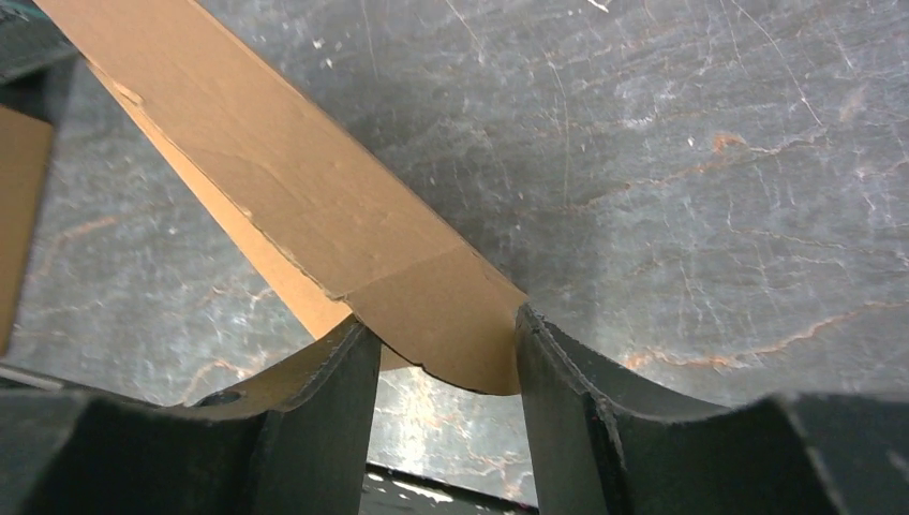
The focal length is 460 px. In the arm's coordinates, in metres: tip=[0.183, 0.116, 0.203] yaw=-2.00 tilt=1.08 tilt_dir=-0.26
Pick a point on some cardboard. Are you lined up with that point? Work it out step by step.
Cardboard: pixel (345, 241)
Where the gripper would land if it went straight down: (447, 311)
Gap right in the image ≈ -0.029 m
Gap up in the image ≈ 0.022 m
Image right, in the arm's axes = (cos(yaw), sin(yaw)) = (cos(-2.00), sin(-2.00)) = (-0.416, -0.909)
Image up, in the arm's axes = (-sin(yaw), cos(yaw)) = (0.909, -0.416)
Move = gap right × image right + gap up × image up = -0.029 × (-0.416, -0.909) + 0.022 × (0.909, -0.416) = (0.032, 0.017) m
Target = tip + move = (0.183, 0.116) + (0.032, 0.017) = (0.215, 0.133) m
Distance to move = √(0.032² + 0.017²) = 0.036 m
Lined up (within 0.02 m)? 0.036 ≥ 0.02, so no
